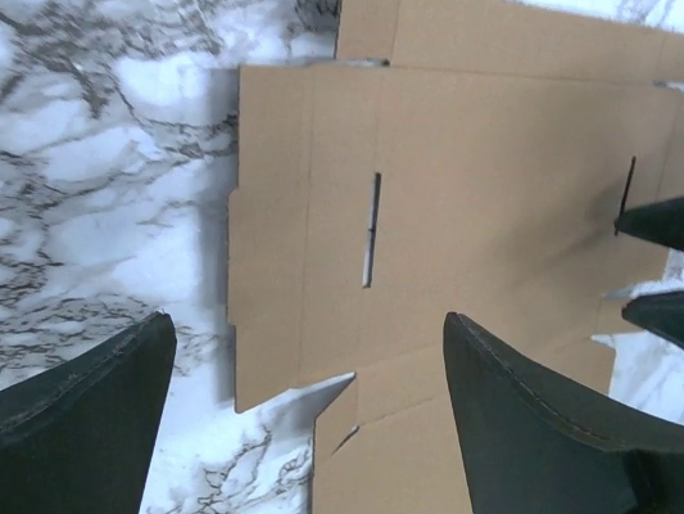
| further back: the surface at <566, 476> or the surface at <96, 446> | the surface at <96, 446> |
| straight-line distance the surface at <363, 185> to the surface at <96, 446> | 15.1 cm |
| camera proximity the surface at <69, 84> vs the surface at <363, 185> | the surface at <69, 84> |
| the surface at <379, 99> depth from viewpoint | 21.8 cm |
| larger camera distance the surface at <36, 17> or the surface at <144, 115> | the surface at <144, 115> |
